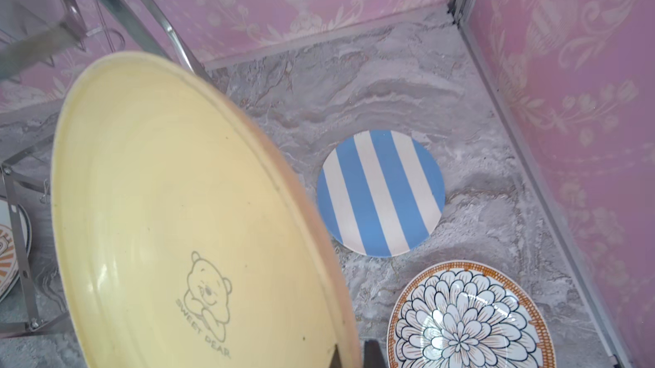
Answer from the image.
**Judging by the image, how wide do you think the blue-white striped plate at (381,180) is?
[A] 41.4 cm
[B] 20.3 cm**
B

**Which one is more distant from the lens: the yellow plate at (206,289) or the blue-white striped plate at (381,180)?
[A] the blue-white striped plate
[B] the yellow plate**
A

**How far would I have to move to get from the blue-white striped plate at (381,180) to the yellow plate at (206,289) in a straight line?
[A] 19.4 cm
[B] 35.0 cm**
B

